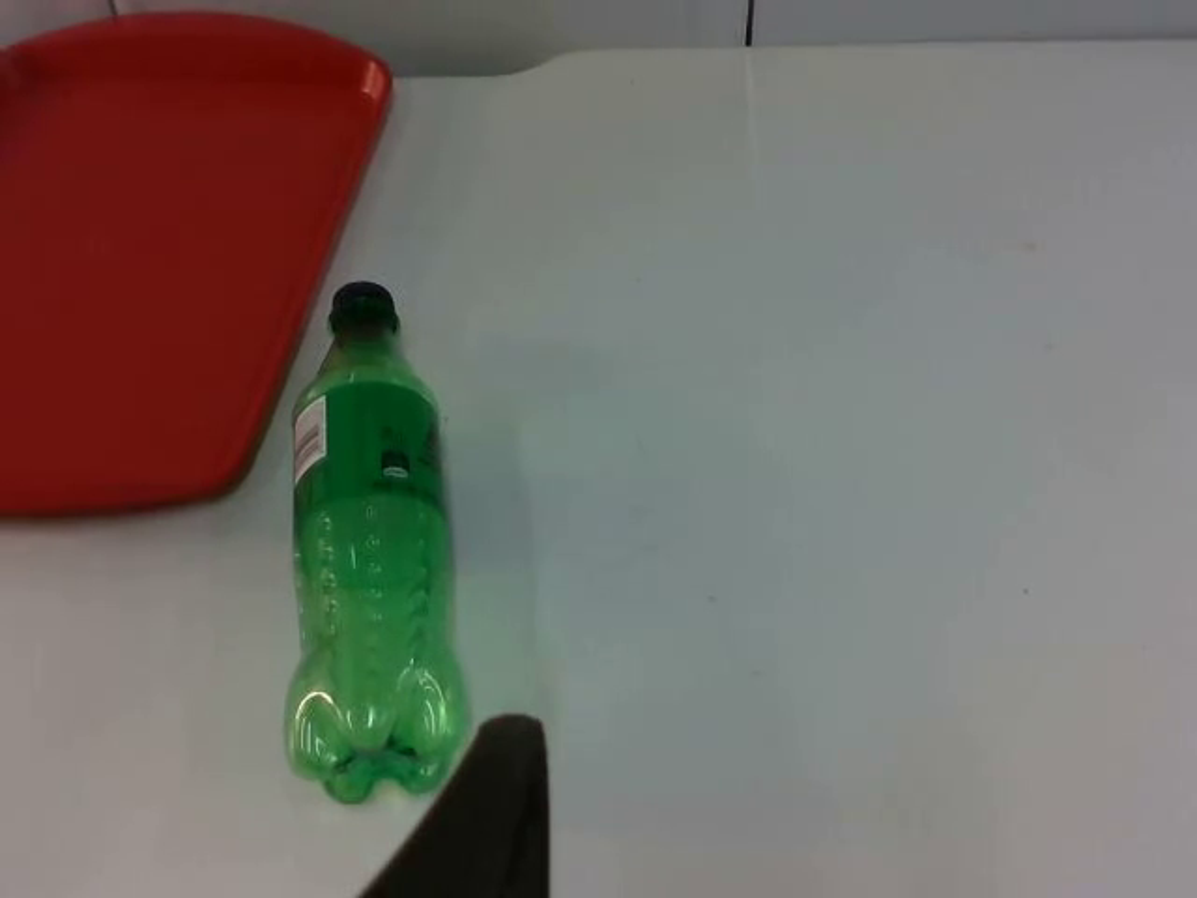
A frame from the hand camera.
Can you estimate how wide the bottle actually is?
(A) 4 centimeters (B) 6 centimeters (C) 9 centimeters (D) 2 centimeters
(B)

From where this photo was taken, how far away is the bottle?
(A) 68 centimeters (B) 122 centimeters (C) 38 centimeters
(C)

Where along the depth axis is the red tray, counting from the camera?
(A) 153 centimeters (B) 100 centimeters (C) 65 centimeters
(C)

